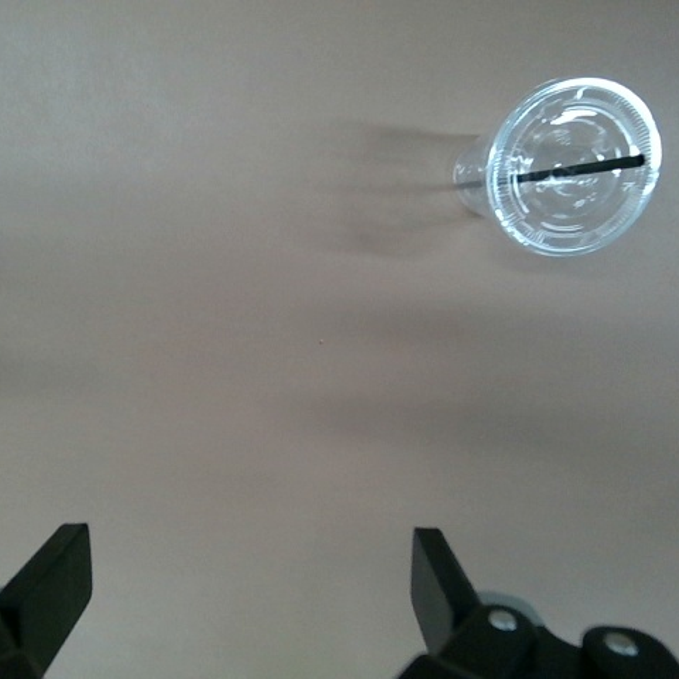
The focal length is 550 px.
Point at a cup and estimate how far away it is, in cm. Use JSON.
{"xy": [565, 176], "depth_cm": 31.4}
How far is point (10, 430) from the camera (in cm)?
51.0
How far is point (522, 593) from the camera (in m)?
0.56
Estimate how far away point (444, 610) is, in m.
0.12
